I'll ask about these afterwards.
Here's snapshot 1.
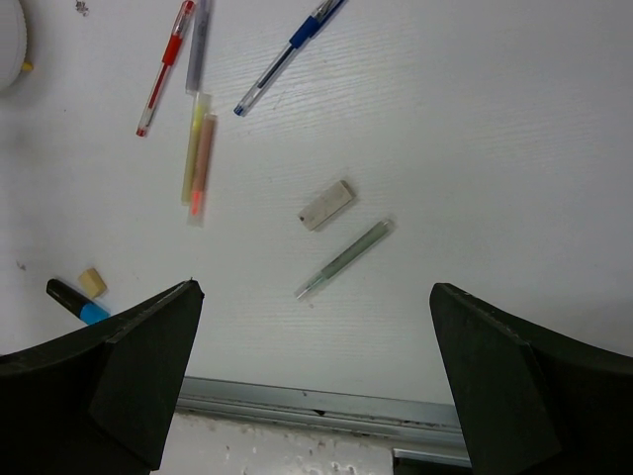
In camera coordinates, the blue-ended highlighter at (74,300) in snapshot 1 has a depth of 49.8 centimeters.
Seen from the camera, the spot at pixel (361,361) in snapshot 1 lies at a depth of 37.9 centimeters.
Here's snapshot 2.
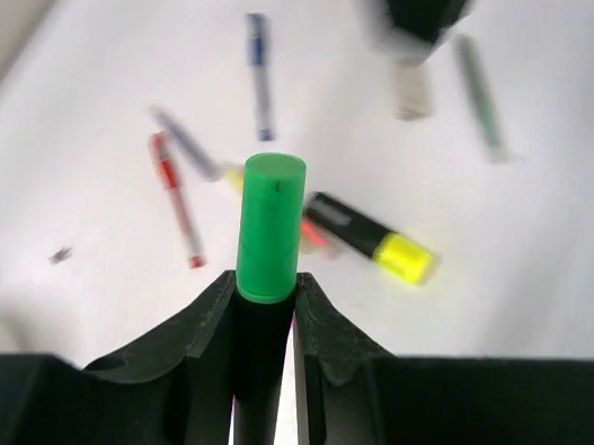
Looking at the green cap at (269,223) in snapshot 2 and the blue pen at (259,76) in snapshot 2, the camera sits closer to the green cap.
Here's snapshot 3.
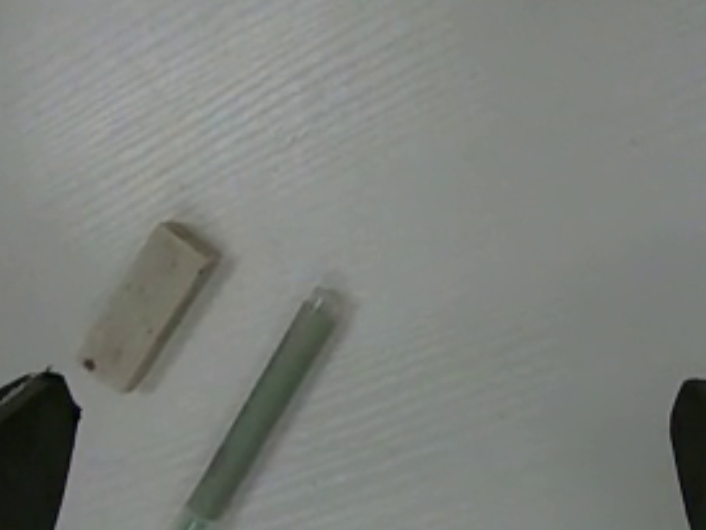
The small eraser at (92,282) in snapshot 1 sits 48.3 centimeters from the camera.
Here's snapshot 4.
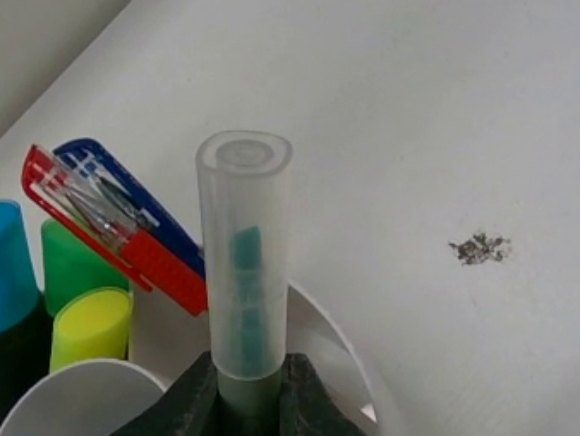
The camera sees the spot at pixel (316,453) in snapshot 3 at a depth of 31.1 centimeters.
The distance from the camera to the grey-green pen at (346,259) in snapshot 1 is 36.1 centimeters.
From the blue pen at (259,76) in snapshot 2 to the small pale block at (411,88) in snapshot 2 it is 14.4 centimeters.
